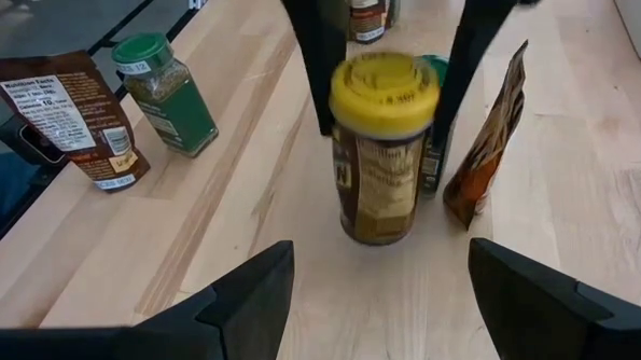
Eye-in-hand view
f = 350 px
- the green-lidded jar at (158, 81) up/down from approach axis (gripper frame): Up 1.7 inches
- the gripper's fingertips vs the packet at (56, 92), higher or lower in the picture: Lower
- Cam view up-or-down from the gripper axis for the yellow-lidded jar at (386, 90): Up
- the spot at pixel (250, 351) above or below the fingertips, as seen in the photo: Below
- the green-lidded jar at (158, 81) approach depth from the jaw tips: 8.0 inches
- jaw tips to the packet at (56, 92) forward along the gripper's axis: 7.2 inches
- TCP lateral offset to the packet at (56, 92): Left 9.3 inches
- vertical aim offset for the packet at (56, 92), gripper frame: Up 1.4 inches
